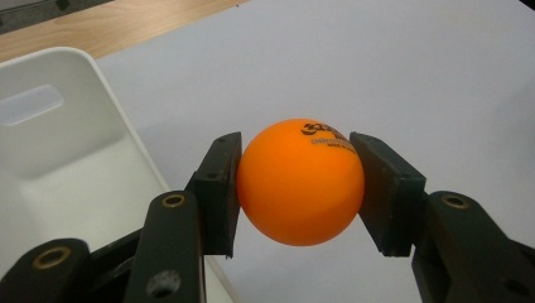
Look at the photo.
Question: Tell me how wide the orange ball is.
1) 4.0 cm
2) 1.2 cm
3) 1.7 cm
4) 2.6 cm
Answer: 1

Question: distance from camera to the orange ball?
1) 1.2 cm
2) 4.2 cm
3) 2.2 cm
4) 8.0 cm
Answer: 4

